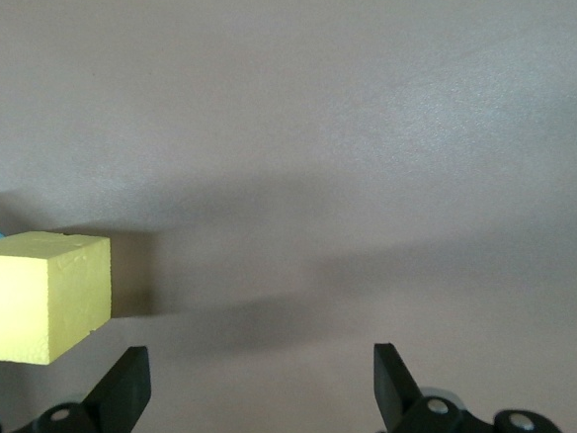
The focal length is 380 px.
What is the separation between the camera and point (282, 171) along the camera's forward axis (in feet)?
0.804

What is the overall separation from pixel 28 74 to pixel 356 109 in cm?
21.7

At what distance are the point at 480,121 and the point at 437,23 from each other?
0.064 meters

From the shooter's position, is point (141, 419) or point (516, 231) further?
point (141, 419)

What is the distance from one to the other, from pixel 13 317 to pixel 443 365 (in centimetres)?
26.0

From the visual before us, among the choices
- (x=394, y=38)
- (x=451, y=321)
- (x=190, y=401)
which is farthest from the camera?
(x=190, y=401)

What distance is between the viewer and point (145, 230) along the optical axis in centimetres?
25.8

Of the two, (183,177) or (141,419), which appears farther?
(141,419)

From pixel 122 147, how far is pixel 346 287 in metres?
0.174

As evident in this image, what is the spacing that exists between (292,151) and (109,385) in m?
0.166

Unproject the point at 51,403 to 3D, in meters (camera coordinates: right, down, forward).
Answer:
(-0.175, 0.139, 0.282)

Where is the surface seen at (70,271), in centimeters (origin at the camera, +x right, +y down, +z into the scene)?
(-12.7, 3.2, 22.2)

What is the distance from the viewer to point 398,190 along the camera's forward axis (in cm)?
24.1

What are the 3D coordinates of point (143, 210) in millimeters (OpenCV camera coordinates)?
(-97, -4, 256)

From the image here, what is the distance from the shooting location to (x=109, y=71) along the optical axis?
0.245 metres

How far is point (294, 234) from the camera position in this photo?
25.0 centimetres

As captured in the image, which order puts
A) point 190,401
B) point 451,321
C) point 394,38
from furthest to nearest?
1. point 190,401
2. point 451,321
3. point 394,38

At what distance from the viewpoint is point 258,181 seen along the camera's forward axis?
0.247 m

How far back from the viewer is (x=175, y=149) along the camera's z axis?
24.9cm

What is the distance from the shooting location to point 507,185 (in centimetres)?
23.5

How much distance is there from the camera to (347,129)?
23.8 centimetres

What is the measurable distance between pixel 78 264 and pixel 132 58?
0.438 ft

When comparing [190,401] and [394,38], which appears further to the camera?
[190,401]
